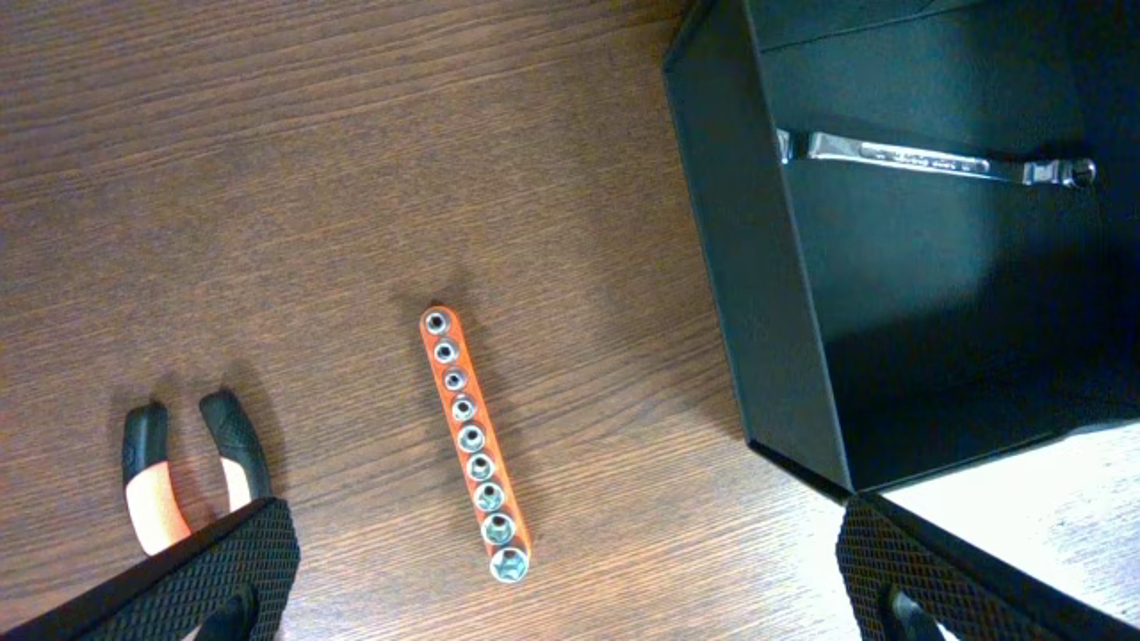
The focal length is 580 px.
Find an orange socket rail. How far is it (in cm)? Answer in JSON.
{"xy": [504, 533], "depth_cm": 24.1}
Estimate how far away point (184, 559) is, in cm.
7.0
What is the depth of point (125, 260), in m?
0.246
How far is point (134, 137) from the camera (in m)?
0.245
